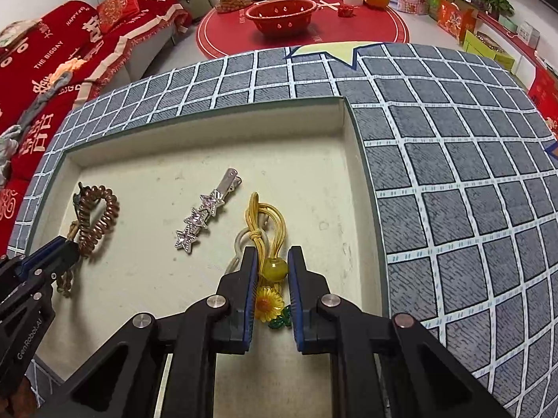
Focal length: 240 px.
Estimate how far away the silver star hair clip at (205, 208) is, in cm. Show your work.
True size: about 6.4 cm
Edges: (177, 249), (234, 169)
Size in the image = sqrt((234 - 177)^2 + (249 - 169)^2) = 98 px
Distance = focal length * true size / size in the image = 240 * 6.4 / 98 = 15.7 cm
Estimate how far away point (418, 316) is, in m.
0.10
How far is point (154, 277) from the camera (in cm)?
14.1
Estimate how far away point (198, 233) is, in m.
0.15
